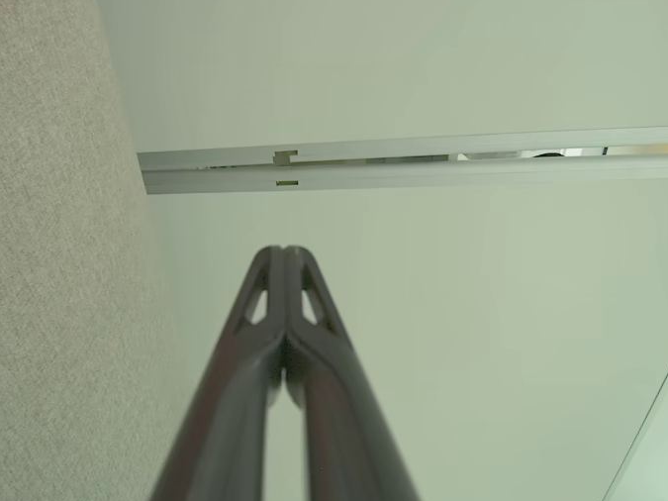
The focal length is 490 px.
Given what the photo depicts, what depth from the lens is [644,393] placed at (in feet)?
3.596

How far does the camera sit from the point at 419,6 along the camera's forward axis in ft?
2.100

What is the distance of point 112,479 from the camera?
32.2 cm

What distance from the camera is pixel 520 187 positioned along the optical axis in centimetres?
80.6

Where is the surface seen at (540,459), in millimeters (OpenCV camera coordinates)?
(485, 492, 1213)

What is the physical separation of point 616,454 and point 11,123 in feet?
4.588

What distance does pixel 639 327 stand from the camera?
989 millimetres

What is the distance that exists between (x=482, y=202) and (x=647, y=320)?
1.433ft

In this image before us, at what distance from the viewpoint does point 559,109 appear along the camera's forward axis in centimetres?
73.3

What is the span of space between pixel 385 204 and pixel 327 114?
183mm

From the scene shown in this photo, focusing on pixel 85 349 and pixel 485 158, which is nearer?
pixel 85 349

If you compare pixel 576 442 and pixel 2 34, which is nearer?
pixel 2 34

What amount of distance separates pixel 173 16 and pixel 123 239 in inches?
16.00

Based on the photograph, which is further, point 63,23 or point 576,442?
point 576,442

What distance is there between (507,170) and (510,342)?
371mm

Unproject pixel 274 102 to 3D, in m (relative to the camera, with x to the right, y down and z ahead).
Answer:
(-0.084, -0.218, 0.696)

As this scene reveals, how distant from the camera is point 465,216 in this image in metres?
0.831

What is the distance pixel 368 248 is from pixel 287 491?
73.0 cm

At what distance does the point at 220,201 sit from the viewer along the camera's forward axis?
784 mm

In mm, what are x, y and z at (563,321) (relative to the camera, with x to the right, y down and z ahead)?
(429, 131, 969)

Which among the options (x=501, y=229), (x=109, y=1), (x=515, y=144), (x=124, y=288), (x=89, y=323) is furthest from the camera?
(x=501, y=229)

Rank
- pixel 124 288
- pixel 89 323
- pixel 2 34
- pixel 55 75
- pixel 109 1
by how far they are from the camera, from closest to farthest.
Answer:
1. pixel 2 34
2. pixel 55 75
3. pixel 89 323
4. pixel 124 288
5. pixel 109 1

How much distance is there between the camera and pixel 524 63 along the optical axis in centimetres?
69.3
